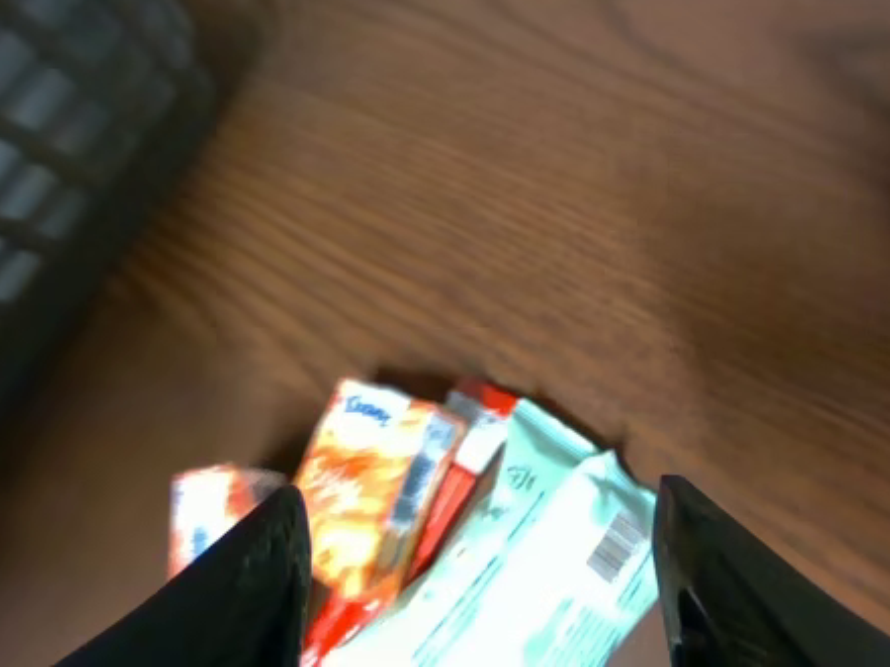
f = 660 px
Operator: Where's the grey plastic lattice basket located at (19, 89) relative to you, gripper frame, all three ways? Answer in a sentence.
Robot: Move the gripper 18.1 centimetres left, 4.0 centimetres up and 19.8 centimetres forward.
